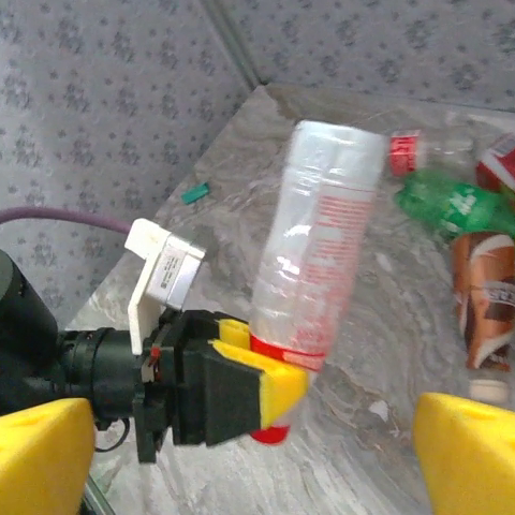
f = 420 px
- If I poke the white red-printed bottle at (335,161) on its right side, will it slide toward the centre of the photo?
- yes
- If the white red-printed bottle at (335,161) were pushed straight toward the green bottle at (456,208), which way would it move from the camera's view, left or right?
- right
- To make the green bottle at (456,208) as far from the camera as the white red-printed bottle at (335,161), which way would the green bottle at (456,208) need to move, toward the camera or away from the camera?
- toward the camera
